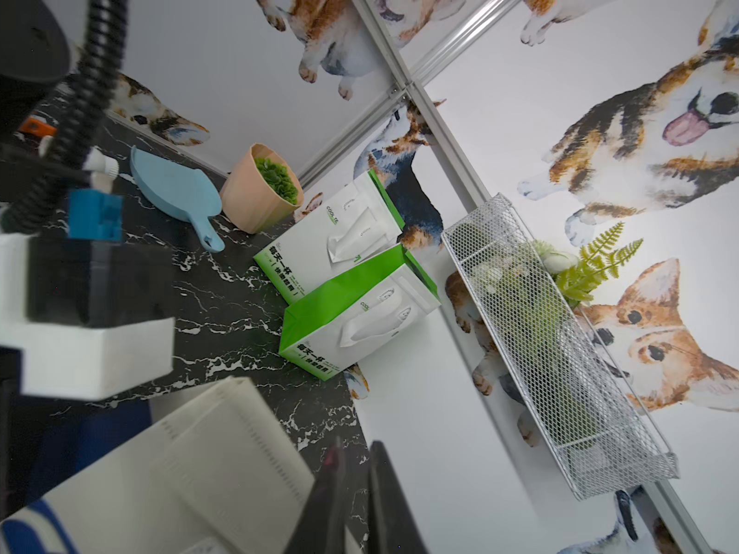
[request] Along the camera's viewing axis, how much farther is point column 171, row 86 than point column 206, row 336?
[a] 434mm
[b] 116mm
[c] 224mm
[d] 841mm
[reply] b
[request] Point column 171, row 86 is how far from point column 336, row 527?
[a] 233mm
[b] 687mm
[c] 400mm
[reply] b
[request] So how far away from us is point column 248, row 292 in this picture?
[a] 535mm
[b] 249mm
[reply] a
